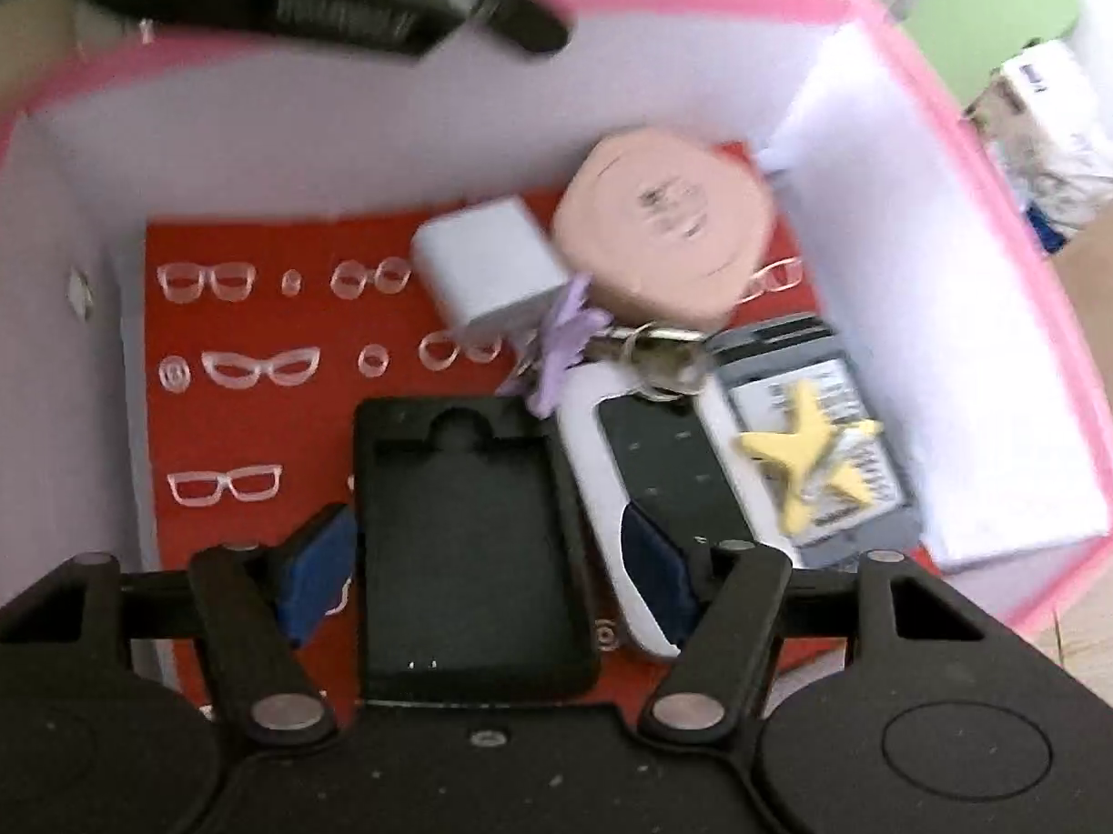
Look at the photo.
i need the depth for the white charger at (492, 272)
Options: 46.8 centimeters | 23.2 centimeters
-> 23.2 centimeters
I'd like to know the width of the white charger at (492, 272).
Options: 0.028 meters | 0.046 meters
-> 0.046 meters
